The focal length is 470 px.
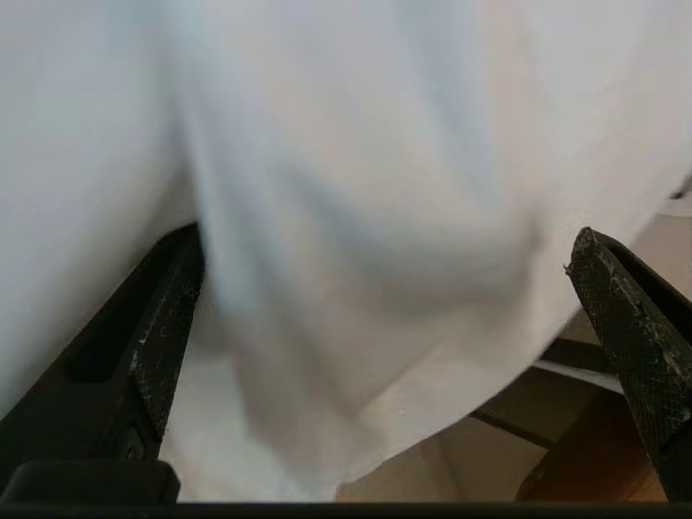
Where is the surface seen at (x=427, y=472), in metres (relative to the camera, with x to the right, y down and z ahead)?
(0.183, 0.482, 1.045)

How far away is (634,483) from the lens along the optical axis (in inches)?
24.45

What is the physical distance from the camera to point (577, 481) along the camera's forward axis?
0.662 meters

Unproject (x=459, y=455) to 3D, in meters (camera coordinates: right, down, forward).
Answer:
(0.246, 0.424, 0.998)

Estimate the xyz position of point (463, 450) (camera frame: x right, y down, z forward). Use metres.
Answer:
(0.248, 0.404, 0.975)

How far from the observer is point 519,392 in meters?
0.882

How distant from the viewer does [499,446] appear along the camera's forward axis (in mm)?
847

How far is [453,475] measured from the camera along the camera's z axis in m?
1.071

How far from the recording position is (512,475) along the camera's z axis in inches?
33.63

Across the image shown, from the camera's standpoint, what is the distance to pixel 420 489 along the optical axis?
40.79 inches

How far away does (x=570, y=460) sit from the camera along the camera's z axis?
27.46 inches

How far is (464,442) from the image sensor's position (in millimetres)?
957
